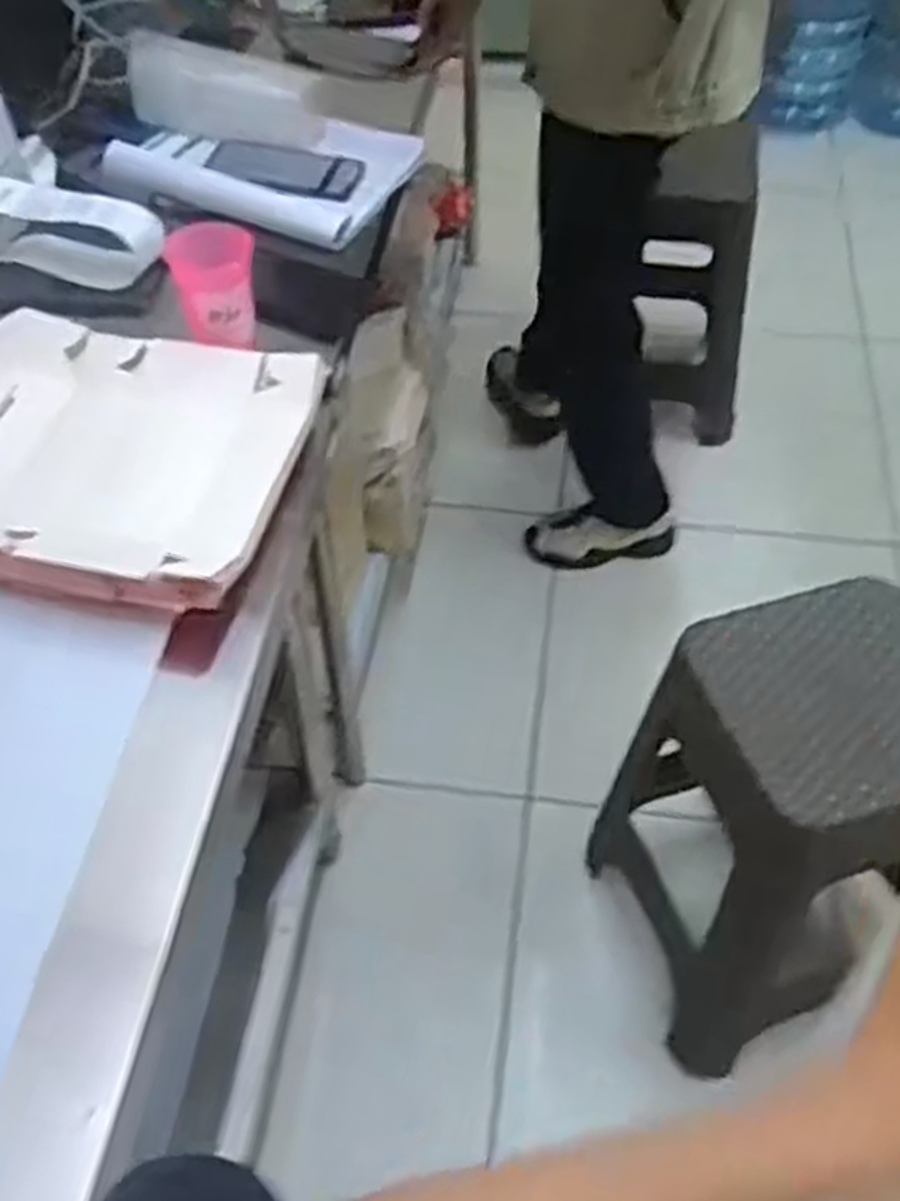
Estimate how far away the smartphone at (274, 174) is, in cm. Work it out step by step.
Edge pixels: (208, 155), (358, 183)
Actual span parallel to the image plane ≈ 17.7 cm
Span in the image = sqrt((358 - 208)^2 + (183 - 155)^2) = 153 px
Focal length ≈ 1130 px
Depth = focal length * actual span / span in the image = 1130 * 17.7 / 153 = 130.7 cm
